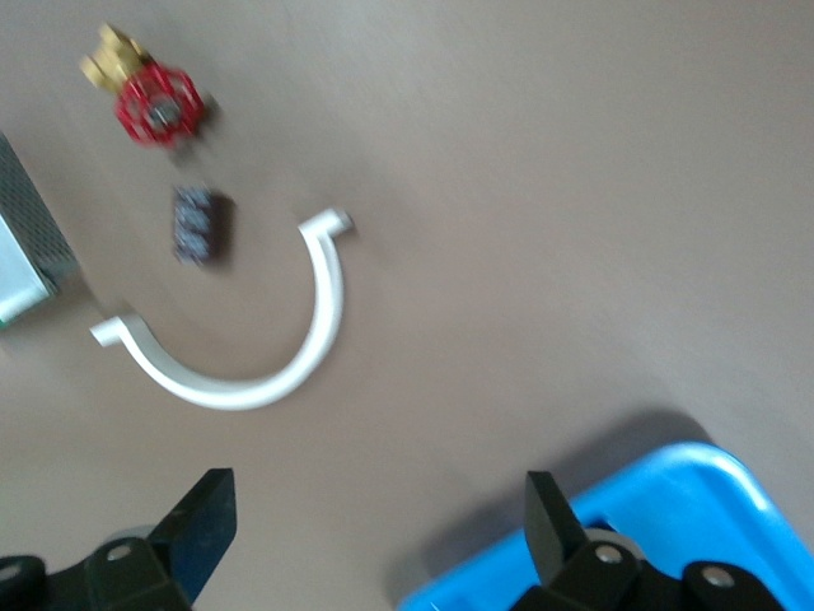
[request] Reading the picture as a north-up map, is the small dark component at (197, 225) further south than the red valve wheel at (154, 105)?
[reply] yes
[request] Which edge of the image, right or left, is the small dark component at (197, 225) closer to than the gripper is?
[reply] left
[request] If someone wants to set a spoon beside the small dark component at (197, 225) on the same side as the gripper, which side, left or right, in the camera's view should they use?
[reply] right
